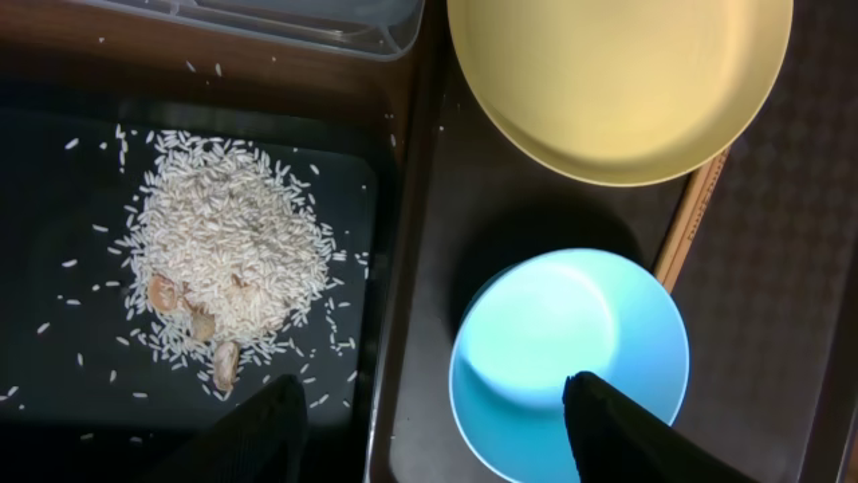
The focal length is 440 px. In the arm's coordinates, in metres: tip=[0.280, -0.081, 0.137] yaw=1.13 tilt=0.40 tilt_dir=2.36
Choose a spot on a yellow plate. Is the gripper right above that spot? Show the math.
Yellow plate: pixel (621, 85)
Going straight down, the gripper lands at: (392, 283)
Error right in the image ≈ 0.126 m
Error up in the image ≈ 0.110 m
Image right, in the arm's axes = (cos(yaw), sin(yaw)) = (cos(1.13), sin(1.13)) = (0.427, 0.904)
Image up, in the arm's axes = (-sin(yaw), cos(yaw)) = (-0.904, 0.427)
Move = error right × image right + error up × image up = 0.126 × (0.427, 0.904) + 0.110 × (-0.904, 0.427) = (-0.046, 0.161) m
Goal = tip + move = (0.280, -0.081) + (-0.046, 0.161) = (0.234, 0.080) m
Length of the move = √((-0.046)² + 0.161²) = 0.167 m
Lined up (within 0.02 m)? 0.167 ≥ 0.02, so no
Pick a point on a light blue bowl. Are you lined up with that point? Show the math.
Light blue bowl: pixel (577, 313)
Going straight down, the gripper lands at: (392, 283)
Error right in the image ≈ 0.105 m
Error up in the image ≈ -0.018 m
Image right, in the arm's axes = (cos(yaw), sin(yaw)) = (cos(1.13), sin(1.13)) = (0.427, 0.904)
Image up, in the arm's axes = (-sin(yaw), cos(yaw)) = (-0.904, 0.427)
Move = error right × image right + error up × image up = 0.105 × (0.427, 0.904) + (-0.018) × (-0.904, 0.427) = (0.061, 0.087) m
Goal = tip + move = (0.280, -0.081) + (0.061, 0.087) = (0.341, 0.006) m
Length of the move = √(0.061² + 0.087²) = 0.106 m
Lined up (within 0.02 m)? 0.106 ≥ 0.02, so no
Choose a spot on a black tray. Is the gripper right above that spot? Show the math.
Black tray: pixel (67, 192)
Going straight down, the gripper lands at: (392, 283)
Error right in the image ≈ -0.160 m
Error up in the image ≈ 0.047 m
Image right, in the arm's axes = (cos(yaw), sin(yaw)) = (cos(1.13), sin(1.13)) = (0.427, 0.904)
Image up, in the arm's axes = (-sin(yaw), cos(yaw)) = (-0.904, 0.427)
Move = error right × image right + error up × image up = -0.160 × (0.427, 0.904) + 0.047 × (-0.904, 0.427) = (-0.111, -0.125) m
Goal = tip + move = (0.280, -0.081) + (-0.111, -0.125) = (0.169, -0.206) m
Length of the move = √((-0.111)² + (-0.125)²) = 0.167 m
Lined up (within 0.02 m)? 0.167 ≥ 0.02, so no
